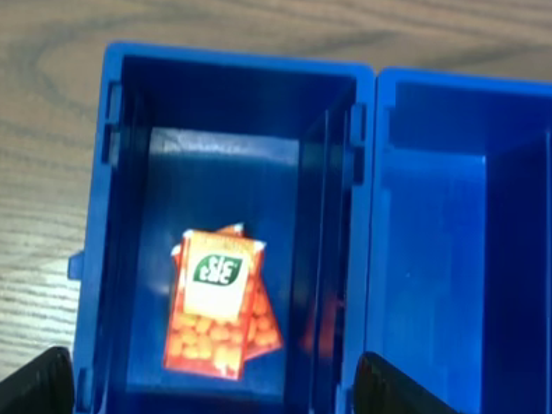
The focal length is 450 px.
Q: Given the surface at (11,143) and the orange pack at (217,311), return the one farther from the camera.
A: The surface at (11,143).
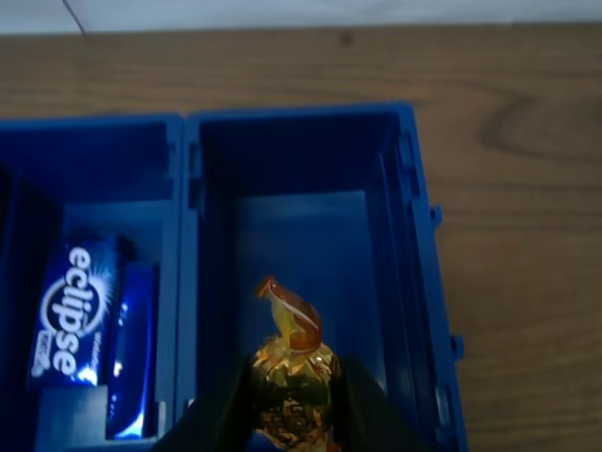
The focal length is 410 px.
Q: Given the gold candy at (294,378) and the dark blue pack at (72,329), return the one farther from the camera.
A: The dark blue pack.
